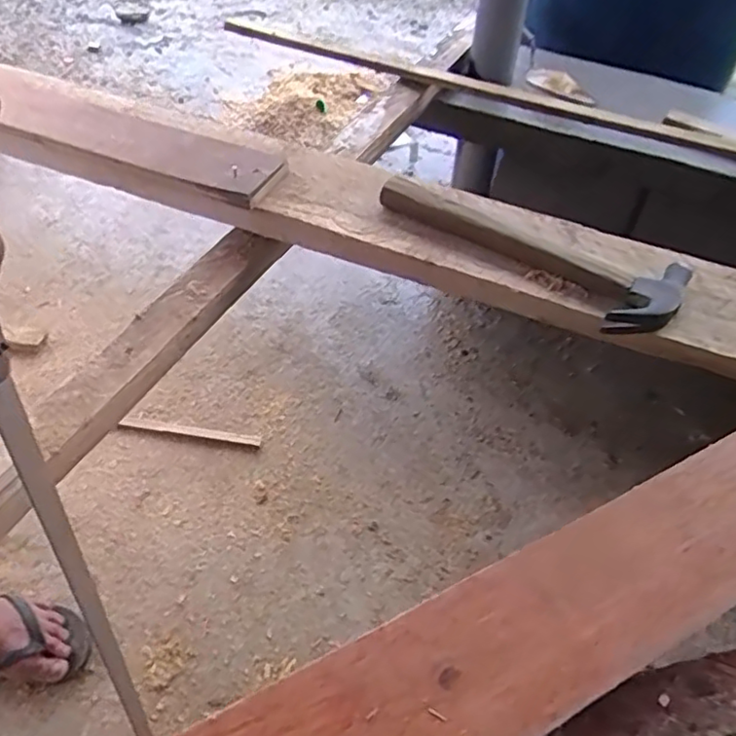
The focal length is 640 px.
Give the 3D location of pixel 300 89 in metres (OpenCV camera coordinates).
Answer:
(-0.236, -0.972, 2.219)

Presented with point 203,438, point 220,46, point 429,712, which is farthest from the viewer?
point 220,46

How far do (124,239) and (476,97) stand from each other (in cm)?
97.0

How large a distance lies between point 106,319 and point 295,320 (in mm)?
410

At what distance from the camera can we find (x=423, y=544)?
3.423 ft

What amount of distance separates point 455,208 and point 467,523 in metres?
0.570

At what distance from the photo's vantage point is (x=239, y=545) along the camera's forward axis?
1041 mm

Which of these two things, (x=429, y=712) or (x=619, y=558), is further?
(x=619, y=558)

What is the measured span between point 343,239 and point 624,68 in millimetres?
839

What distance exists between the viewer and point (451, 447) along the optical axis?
1.204 meters

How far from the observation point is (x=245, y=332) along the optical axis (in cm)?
140.5

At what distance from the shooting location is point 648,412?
4.059 feet

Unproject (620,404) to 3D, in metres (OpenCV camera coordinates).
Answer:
(0.506, 0.073, 1.277)

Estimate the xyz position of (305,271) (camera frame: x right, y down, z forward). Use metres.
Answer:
(-0.163, -0.251, 1.652)

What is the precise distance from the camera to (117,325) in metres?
1.382

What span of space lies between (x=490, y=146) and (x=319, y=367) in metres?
0.550

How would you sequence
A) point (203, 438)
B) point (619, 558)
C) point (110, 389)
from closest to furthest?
1. point (619, 558)
2. point (110, 389)
3. point (203, 438)

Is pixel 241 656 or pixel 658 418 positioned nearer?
pixel 241 656

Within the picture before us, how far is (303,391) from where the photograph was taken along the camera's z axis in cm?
128.1

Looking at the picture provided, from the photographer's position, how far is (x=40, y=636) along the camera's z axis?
88.2 centimetres

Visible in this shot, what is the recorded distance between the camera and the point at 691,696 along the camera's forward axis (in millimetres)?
417

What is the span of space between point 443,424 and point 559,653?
844 mm

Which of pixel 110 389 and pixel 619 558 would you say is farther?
pixel 110 389
